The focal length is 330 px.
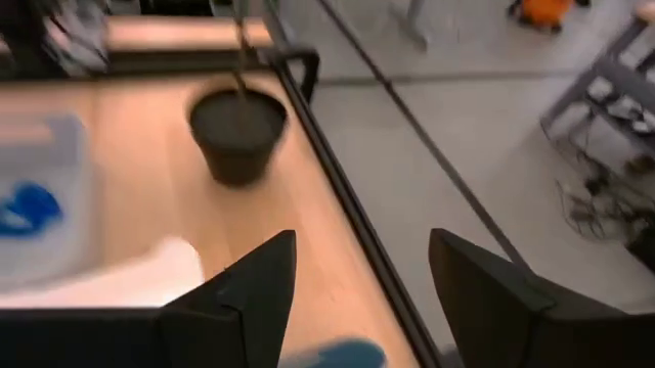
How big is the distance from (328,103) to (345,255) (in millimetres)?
1645

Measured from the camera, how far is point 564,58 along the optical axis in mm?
3115

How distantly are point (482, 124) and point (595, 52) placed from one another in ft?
7.60

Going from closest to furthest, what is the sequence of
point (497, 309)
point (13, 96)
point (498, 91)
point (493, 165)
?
point (497, 309) → point (13, 96) → point (493, 165) → point (498, 91)

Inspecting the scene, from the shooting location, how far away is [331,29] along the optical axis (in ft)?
8.43

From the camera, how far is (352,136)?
5.967 feet

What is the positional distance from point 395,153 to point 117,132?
1.50 m

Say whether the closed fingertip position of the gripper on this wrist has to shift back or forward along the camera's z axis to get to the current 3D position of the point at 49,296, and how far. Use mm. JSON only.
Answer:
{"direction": "forward", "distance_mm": 169}

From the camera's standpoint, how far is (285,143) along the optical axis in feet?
1.71

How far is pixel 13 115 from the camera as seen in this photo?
1.466 ft

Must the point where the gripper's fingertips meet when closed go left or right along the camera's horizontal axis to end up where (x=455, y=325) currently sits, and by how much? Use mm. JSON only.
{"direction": "right", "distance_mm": 23}

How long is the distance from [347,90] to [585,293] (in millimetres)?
1626

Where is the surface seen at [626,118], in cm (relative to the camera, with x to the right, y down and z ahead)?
(190.6, -43.4, 209.3)

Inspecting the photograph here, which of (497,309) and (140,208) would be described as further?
(140,208)

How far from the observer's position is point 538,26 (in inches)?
132.61

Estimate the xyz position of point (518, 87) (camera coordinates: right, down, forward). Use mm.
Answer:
(1489, -775, 2577)

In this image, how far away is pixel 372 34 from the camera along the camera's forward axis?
2.65 metres

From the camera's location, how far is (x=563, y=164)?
205.0 cm

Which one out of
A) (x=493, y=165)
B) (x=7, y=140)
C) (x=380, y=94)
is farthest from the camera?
(x=380, y=94)

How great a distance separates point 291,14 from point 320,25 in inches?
9.81

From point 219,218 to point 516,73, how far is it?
9.921 ft

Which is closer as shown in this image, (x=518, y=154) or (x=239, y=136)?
(x=239, y=136)

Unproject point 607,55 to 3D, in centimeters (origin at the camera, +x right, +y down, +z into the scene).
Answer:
(174.4, -81.6, 205.0)

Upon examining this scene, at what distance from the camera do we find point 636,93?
1.90m

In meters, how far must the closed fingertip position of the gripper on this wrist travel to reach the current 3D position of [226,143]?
0.30

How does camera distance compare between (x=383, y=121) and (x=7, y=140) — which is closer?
(x=7, y=140)

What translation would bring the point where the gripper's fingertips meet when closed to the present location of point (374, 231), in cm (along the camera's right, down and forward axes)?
(4.9, 4.1, 32.5)
